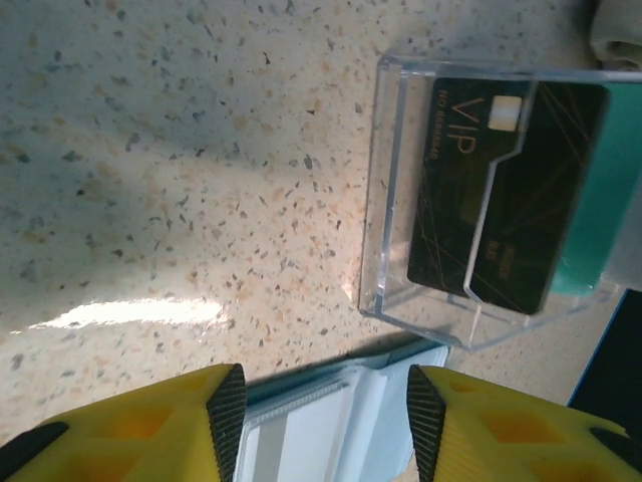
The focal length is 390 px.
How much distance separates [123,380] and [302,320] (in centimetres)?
6.6

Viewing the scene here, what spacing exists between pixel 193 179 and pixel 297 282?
5.7 centimetres

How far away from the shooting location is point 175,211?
10.8 cm

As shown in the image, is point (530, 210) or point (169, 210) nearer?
point (169, 210)

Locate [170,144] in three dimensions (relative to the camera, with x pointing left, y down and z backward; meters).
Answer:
(0.039, -0.025, -0.101)

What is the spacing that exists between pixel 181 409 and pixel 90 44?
0.08 m

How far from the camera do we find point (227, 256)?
0.407 feet

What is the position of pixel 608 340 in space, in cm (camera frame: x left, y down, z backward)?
(-43.8, 15.3, -58.8)

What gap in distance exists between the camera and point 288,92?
4.58 inches

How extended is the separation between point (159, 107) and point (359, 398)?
5.87 inches

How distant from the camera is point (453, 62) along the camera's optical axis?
146 millimetres

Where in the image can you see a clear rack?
(393, 251)

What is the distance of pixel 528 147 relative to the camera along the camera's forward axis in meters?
0.13

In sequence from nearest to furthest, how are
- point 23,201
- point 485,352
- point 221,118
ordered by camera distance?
point 23,201 < point 221,118 < point 485,352

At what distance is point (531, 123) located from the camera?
131 millimetres

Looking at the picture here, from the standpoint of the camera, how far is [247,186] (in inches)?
4.70

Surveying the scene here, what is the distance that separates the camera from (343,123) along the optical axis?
133 millimetres

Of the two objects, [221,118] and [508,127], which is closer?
[221,118]
